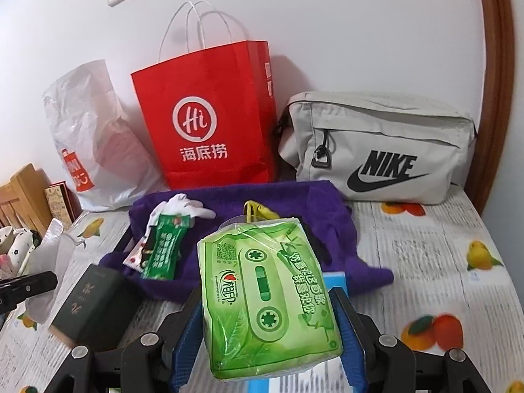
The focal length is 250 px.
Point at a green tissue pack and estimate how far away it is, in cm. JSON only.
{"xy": [269, 318], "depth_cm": 9.4}
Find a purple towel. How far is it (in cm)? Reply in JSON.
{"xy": [320, 207], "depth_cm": 35.7}
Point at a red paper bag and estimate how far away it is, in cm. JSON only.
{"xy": [206, 103], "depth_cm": 36.0}
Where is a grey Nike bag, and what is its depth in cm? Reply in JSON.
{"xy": [390, 147], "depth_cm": 34.0}
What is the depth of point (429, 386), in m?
0.059
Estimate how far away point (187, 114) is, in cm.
37.8
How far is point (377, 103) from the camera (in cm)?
33.4
